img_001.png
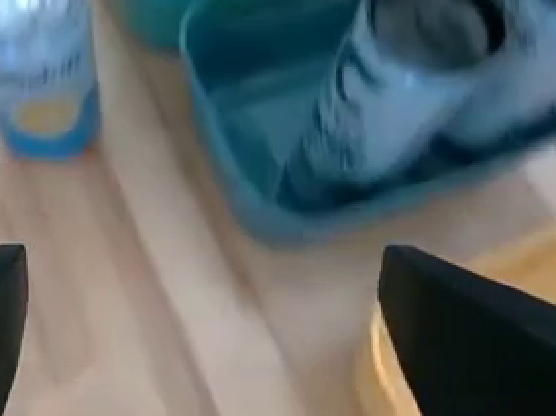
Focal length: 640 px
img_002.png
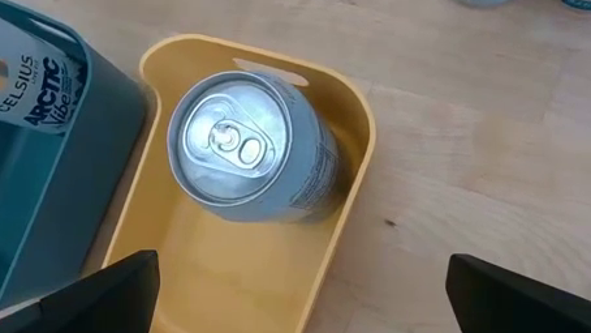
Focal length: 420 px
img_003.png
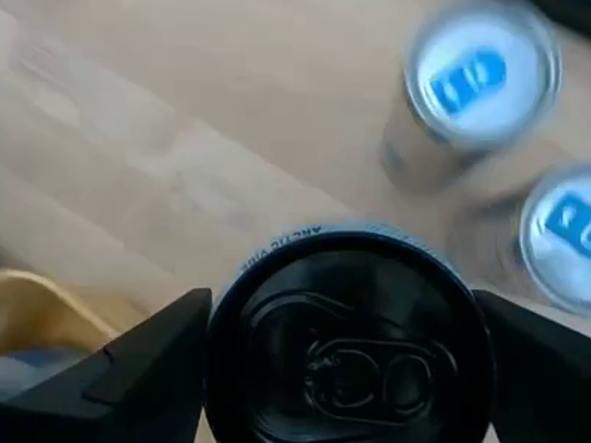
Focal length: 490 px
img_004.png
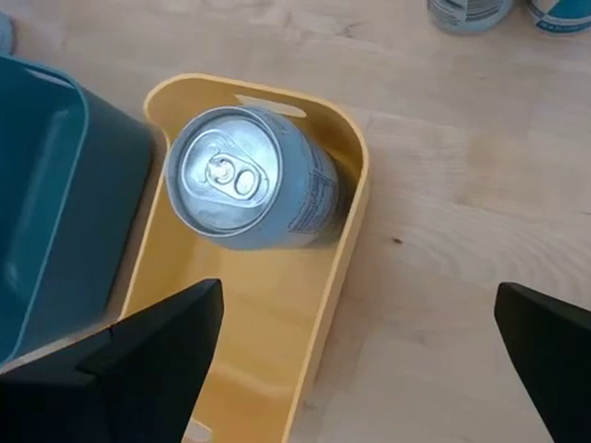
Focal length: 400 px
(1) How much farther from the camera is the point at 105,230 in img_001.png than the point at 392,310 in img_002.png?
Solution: 0.105 m
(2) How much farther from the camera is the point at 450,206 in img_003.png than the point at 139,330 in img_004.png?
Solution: 0.216 m
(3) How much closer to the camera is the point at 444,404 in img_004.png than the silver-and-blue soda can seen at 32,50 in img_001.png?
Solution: 0.039 m
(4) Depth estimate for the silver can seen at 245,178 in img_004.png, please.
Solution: approx. 0.164 m
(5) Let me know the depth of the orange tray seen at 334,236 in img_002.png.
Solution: approx. 0.196 m
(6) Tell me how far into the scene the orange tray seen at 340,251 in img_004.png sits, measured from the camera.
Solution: approx. 0.192 m
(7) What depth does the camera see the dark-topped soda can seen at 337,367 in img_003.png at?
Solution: approx. 0.089 m
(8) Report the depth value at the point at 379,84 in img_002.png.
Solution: approx. 0.283 m
